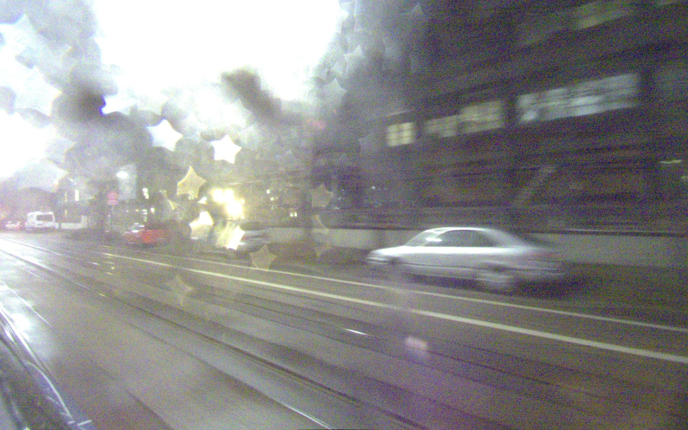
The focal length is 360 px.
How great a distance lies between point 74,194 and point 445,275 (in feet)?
281

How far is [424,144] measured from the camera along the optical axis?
2225 cm

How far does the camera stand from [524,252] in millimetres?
7244

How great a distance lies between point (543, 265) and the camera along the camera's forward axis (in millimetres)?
7014

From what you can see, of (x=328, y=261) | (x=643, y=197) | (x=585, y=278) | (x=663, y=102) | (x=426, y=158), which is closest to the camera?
(x=663, y=102)

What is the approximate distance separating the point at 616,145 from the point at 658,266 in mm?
9748

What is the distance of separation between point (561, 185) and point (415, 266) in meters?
14.3

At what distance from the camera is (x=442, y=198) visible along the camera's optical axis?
2318 centimetres

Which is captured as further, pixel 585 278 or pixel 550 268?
pixel 585 278

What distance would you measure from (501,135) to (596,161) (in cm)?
479

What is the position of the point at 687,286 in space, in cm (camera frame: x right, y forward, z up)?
(591, 606, -120)

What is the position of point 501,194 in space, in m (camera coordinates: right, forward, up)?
(8.34, 18.31, 0.96)

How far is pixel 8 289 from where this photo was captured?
25.6 feet

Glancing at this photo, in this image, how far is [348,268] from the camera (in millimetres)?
11466

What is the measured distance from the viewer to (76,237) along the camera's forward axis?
29.5 meters

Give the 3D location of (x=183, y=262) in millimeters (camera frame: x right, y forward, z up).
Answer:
(-5833, 13426, -1784)

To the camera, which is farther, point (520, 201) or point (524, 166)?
point (524, 166)

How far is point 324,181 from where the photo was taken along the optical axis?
31.1m

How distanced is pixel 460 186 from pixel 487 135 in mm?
3670

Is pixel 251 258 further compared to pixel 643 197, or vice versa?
pixel 643 197

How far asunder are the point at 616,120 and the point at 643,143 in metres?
1.52

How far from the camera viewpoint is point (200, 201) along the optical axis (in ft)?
212

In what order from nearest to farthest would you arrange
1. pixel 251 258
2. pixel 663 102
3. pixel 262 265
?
pixel 663 102 → pixel 262 265 → pixel 251 258
